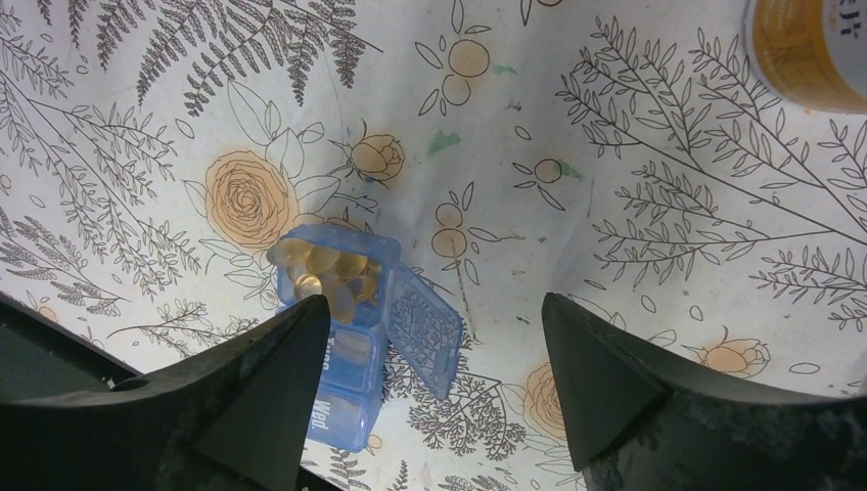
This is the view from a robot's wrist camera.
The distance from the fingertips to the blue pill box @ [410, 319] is 11 mm.
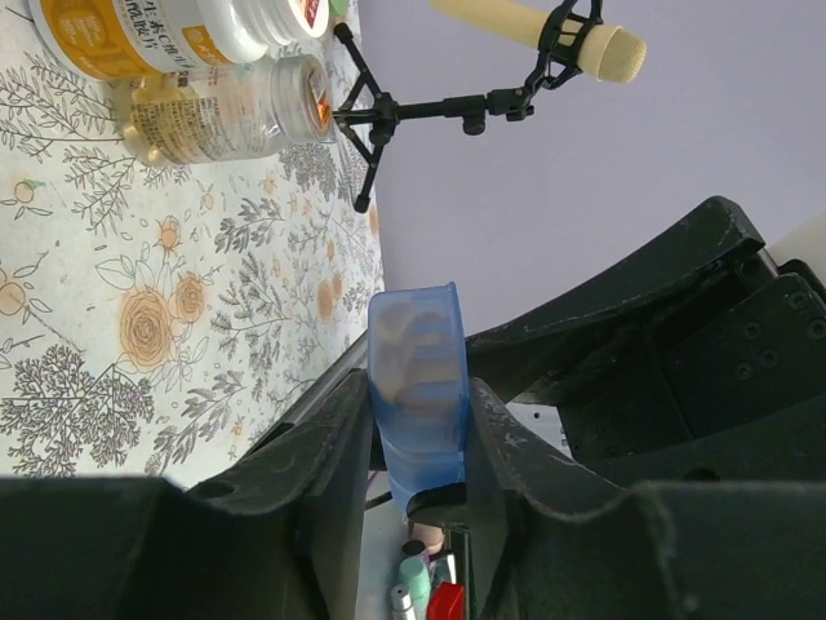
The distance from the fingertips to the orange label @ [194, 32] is 169 mm.
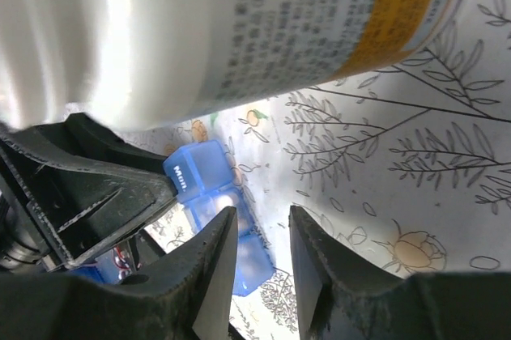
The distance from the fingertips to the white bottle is 112 mm.
